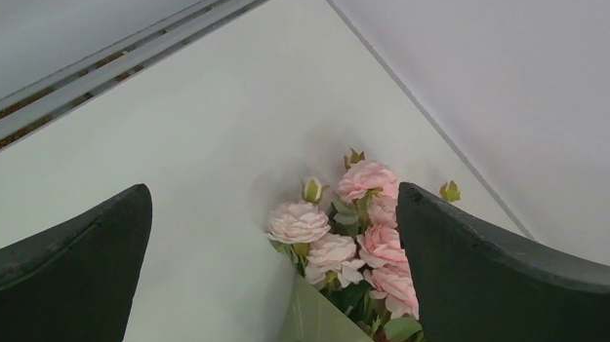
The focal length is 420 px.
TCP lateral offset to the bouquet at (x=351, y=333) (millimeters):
75 to the right
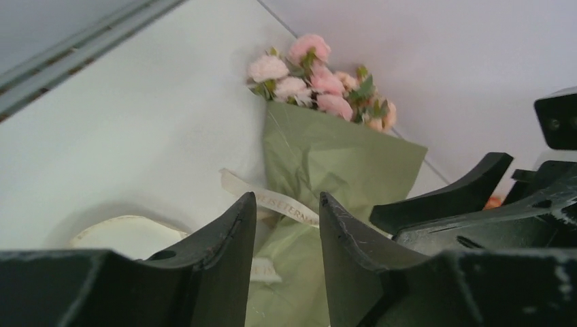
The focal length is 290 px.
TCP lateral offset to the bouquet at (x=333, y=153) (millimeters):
66 to the right
